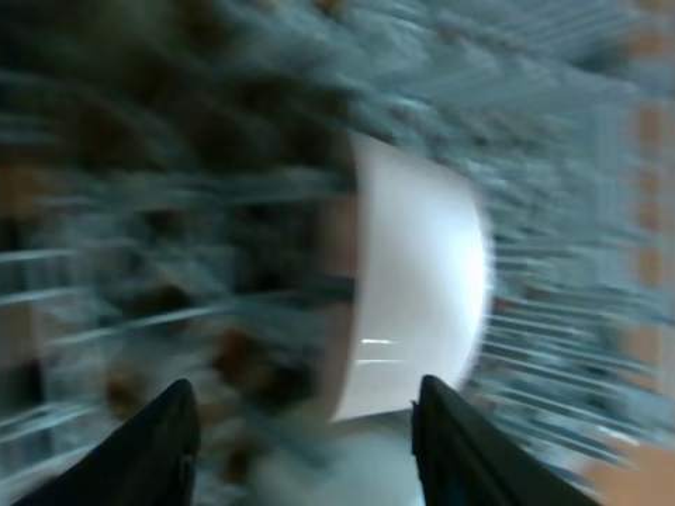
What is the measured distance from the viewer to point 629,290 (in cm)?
42.0

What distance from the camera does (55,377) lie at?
17.9 centimetres

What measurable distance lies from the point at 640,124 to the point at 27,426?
18.94 inches

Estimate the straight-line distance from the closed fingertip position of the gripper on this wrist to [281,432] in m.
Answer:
0.161

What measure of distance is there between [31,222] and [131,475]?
148 mm

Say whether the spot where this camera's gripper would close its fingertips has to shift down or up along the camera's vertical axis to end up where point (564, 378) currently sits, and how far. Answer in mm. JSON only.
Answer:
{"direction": "down", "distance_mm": 75}

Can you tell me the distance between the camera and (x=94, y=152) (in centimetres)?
18.5

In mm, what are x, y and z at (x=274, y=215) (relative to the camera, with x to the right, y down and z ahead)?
(-34, -20, 241)

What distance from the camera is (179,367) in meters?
0.213

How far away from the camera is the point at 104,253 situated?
0.187 meters

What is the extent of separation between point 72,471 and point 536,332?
1.275ft

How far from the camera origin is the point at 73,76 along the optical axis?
7.03 inches

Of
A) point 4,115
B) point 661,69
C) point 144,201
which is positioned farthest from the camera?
point 661,69

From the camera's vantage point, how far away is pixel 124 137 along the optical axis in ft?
0.631

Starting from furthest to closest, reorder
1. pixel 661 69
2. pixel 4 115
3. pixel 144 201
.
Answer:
pixel 661 69 > pixel 144 201 > pixel 4 115

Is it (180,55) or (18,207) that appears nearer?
(18,207)

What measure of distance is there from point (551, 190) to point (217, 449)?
13.22 inches

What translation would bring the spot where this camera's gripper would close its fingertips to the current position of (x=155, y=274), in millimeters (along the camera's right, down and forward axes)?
(-75, -24, 107)

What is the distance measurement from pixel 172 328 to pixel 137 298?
0.022 metres

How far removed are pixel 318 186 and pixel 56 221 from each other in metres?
0.134

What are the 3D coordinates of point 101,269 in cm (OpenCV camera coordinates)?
(-10.1, 0.7, 18.6)

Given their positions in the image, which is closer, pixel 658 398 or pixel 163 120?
pixel 163 120

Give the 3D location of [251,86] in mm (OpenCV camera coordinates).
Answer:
(-45, -86, 232)

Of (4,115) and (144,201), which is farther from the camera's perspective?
(144,201)

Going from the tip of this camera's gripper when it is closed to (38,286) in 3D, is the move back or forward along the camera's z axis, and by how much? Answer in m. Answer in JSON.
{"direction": "forward", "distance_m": 0.078}

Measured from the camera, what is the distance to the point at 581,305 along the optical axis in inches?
16.47

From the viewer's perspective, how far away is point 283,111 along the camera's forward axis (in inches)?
9.64
